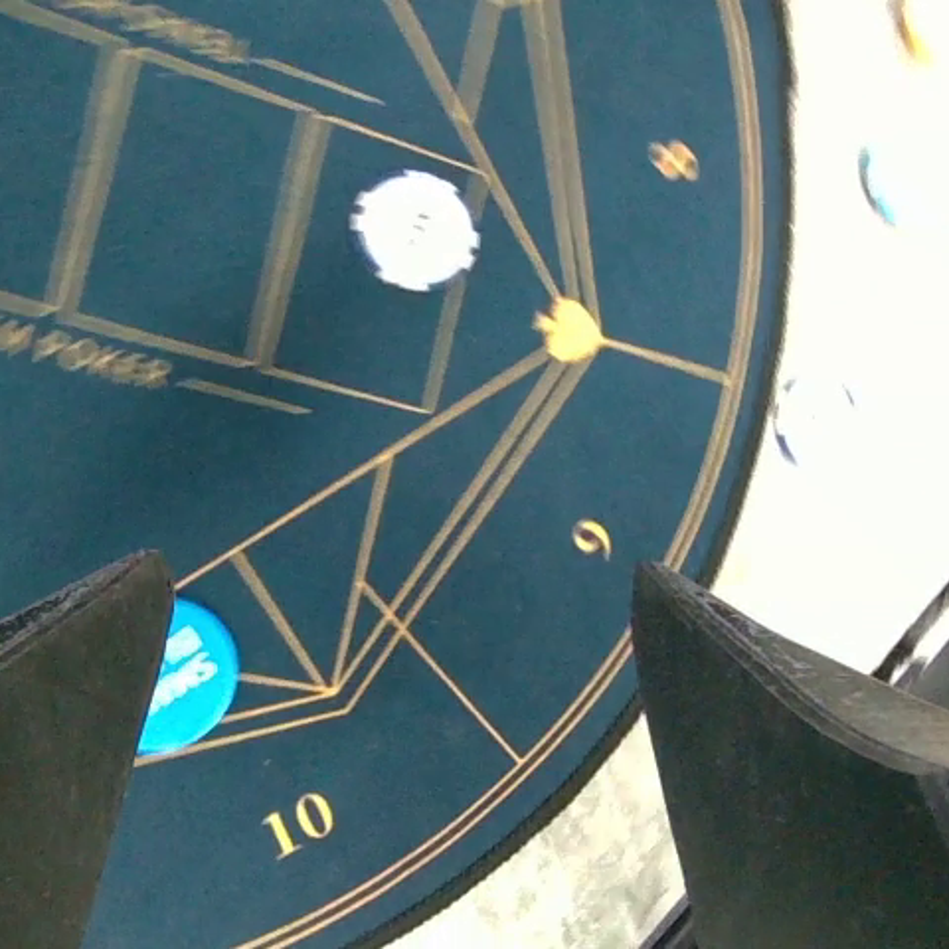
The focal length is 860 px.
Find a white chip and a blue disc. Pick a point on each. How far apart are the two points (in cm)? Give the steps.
White chip: pixel (414, 226), depth ≈ 29.7 cm
Blue disc: pixel (192, 696), depth ≈ 27.8 cm
Difference across the image ≈ 17.5 cm
Depth difference = 29.7 - 27.8 = 1.9 cm
Distance = sqrt(difference across the image^2 + depth difference^2) = sqrt(17.5^2 + 1.9^2) = 17.6 cm
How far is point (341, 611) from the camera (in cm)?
29.7
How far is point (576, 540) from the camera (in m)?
0.322
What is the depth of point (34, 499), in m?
0.268
